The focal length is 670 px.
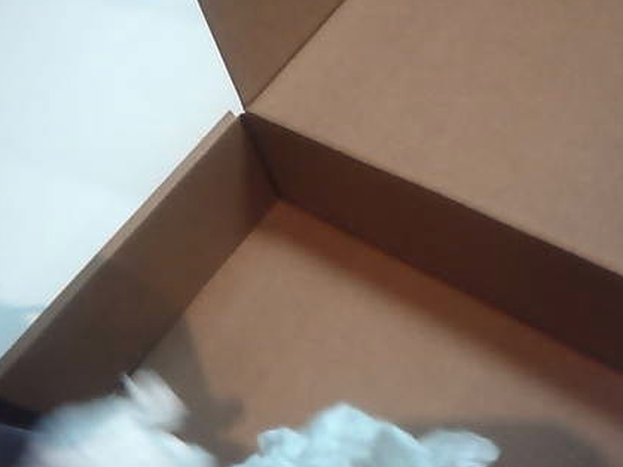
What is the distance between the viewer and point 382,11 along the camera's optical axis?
296mm

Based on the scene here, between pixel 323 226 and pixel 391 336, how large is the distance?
0.066 m

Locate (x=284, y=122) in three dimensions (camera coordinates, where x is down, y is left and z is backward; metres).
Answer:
(-0.044, 0.011, -0.272)

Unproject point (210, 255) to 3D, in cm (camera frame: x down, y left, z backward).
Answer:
(1.0, 4.6, -30.7)

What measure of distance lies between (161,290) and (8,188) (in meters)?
0.143

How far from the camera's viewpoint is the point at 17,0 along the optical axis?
0.471 meters

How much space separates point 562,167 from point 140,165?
22.1cm

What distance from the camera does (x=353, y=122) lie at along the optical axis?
10.41 inches

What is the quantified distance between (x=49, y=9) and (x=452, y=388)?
1.195 ft

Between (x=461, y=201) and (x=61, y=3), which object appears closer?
(x=461, y=201)

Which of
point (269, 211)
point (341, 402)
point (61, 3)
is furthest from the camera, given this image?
point (61, 3)

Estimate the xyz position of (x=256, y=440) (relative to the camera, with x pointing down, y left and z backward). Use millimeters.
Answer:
(82, 22, -266)

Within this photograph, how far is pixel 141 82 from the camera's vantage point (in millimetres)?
397

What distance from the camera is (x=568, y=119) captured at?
0.240 meters

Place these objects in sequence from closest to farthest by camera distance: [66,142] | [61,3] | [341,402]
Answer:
[341,402]
[66,142]
[61,3]

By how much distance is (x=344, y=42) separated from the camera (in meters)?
0.291

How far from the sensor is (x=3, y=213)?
368 mm

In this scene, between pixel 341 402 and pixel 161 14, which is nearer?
pixel 341 402

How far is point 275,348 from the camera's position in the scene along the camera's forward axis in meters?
0.286

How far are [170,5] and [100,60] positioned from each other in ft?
0.183

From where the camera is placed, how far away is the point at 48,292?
33.3 centimetres

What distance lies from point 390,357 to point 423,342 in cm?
1.5

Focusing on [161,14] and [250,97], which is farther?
[161,14]
